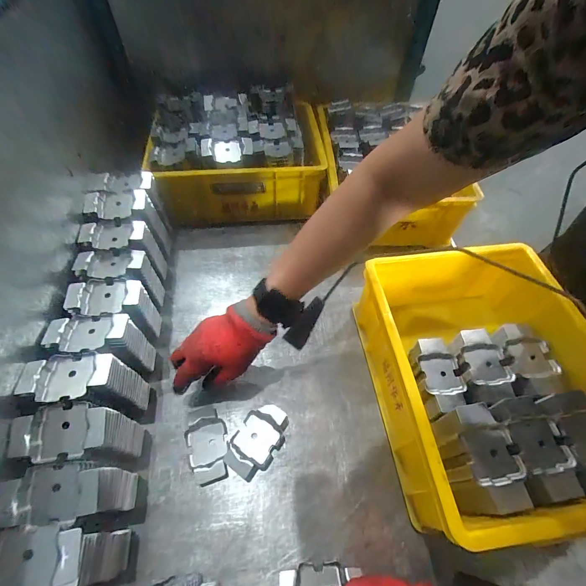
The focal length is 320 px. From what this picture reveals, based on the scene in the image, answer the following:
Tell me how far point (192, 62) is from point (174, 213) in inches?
13.51

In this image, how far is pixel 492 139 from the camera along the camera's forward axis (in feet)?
0.749

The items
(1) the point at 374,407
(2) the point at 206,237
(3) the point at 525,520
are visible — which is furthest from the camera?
(2) the point at 206,237

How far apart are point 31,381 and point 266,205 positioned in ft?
1.508

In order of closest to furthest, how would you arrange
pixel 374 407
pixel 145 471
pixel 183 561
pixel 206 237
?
pixel 183 561 < pixel 145 471 < pixel 374 407 < pixel 206 237

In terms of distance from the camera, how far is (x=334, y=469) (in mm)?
416

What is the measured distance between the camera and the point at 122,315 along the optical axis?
39.4 cm

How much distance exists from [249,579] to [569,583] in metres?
0.359

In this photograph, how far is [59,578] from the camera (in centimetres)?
26.2

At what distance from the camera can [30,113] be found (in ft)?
1.807

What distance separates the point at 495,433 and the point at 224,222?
0.558 metres

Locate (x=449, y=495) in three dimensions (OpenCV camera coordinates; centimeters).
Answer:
(14.6, 19.0, 29.5)

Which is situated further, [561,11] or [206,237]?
[206,237]

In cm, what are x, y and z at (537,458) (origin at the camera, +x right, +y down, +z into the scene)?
(26.9, 18.2, 34.8)

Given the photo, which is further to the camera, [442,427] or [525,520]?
[442,427]

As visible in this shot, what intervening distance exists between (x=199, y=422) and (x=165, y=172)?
16.15 inches

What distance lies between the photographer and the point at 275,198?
62.2cm

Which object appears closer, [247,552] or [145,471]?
[247,552]

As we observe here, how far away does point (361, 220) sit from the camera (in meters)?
0.328

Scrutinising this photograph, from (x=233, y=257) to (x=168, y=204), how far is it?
15.3 cm

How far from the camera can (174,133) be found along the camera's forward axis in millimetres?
594

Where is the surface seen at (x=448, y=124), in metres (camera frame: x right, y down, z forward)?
(0.117, -0.127, 0.237)

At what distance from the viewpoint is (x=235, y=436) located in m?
0.418
